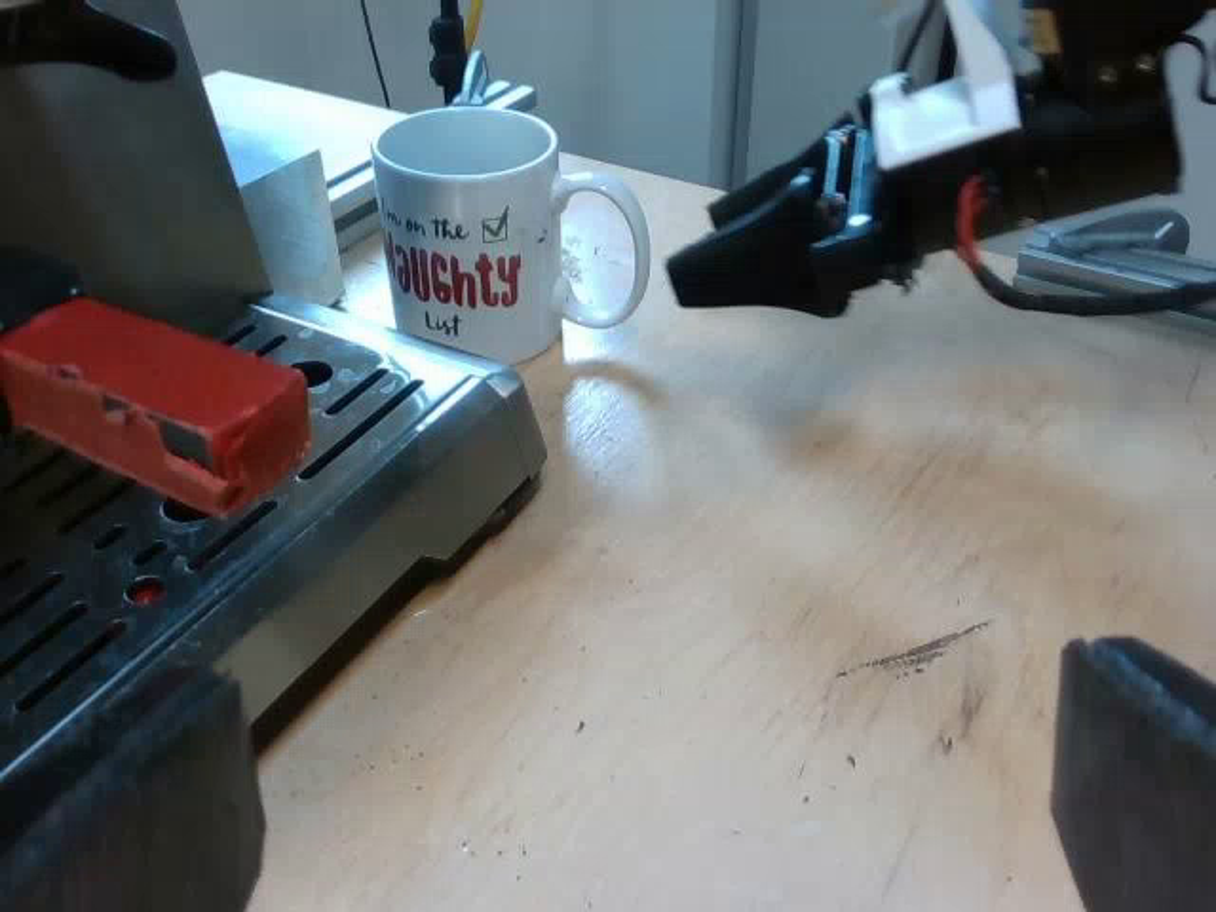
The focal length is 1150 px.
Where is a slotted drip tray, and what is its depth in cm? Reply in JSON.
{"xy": [120, 580], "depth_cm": 33.9}
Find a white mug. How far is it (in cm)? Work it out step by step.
Pixel: (470, 189)
Opposite edges: (387, 248), (641, 211)
Apparent size = sqrt((641 - 387)**2 + (248 - 211)**2) = 257 px
Actual size ~ 11.2 cm
Depth = focal length * actual size / apparent size = 1150 * 11.2 / 257 = 50.1 cm
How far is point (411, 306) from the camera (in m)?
0.519
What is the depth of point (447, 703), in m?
0.375
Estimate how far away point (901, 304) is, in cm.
58.7
